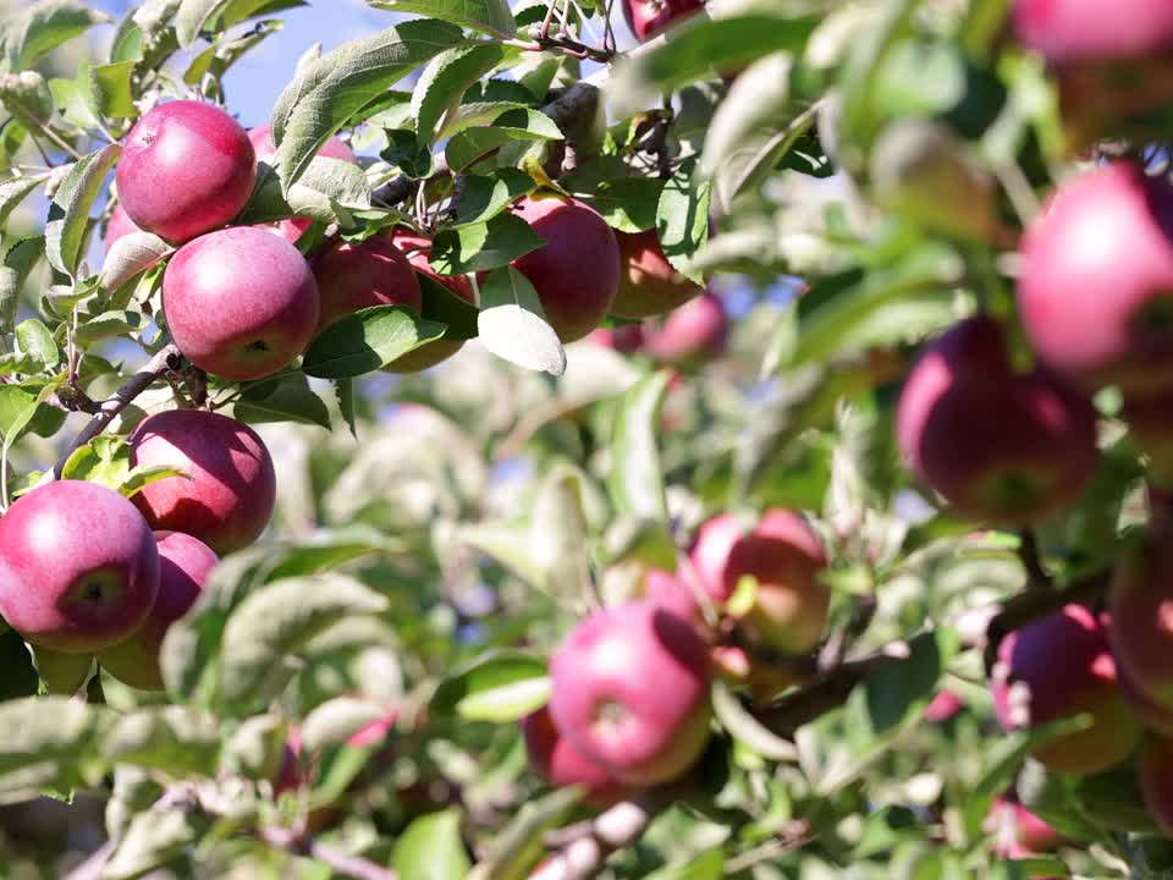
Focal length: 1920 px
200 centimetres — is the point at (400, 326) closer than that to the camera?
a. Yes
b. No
a.
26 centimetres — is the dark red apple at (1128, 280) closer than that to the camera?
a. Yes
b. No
b.
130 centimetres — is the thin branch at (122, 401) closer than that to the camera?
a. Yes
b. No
a.
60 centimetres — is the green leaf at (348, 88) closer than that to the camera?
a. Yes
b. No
b.
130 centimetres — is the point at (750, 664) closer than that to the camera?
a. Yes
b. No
a.
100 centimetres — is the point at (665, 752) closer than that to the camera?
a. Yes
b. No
a.
